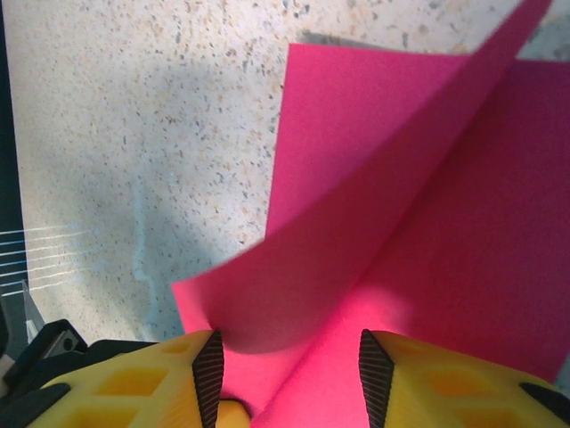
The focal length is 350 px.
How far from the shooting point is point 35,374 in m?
0.141

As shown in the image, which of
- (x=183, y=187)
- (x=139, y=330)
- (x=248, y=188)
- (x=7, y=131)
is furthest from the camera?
(x=7, y=131)

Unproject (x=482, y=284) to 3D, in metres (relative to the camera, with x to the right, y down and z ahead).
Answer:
(0.047, 0.016, 0.083)

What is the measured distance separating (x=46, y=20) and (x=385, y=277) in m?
0.384

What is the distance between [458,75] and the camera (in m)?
0.081

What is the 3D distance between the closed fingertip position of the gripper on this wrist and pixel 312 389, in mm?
43

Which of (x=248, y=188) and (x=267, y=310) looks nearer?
(x=267, y=310)

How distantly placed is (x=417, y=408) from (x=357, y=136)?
0.234 feet

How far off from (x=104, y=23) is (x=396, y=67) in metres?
0.216

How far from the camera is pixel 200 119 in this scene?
159 millimetres

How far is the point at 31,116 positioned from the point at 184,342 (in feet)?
1.487

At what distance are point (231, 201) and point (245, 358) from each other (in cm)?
6.3

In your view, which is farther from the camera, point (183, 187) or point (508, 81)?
point (183, 187)

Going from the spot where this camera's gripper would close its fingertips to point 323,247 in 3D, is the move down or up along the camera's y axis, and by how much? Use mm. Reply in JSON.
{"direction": "up", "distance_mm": 25}

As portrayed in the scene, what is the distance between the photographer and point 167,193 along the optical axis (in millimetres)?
189

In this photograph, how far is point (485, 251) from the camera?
82mm

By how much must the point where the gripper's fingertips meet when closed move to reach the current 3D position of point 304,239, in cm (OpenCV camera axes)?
(0.4, -2.8, 2.0)

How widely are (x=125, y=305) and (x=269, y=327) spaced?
183mm

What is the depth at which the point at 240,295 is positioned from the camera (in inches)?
4.64

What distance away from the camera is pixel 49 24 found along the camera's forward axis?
311mm

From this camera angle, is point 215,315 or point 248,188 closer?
point 215,315

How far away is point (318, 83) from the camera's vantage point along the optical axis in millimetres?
110

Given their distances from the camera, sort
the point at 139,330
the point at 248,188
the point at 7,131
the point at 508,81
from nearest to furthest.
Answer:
the point at 508,81 → the point at 248,188 → the point at 139,330 → the point at 7,131

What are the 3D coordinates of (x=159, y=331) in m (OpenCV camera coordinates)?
(-0.080, 0.072, 0.219)

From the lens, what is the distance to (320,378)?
12.2 cm

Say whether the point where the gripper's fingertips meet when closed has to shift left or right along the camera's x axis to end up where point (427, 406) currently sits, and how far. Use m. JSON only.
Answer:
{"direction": "right", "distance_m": 0.021}

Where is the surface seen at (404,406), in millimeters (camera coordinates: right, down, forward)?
(21, 33, 60)
